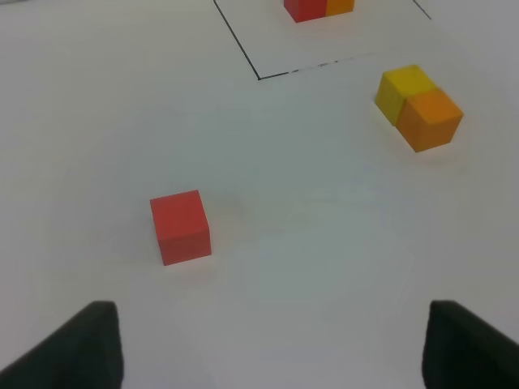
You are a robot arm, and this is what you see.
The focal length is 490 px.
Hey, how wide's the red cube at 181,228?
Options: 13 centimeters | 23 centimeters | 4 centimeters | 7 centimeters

4 centimeters

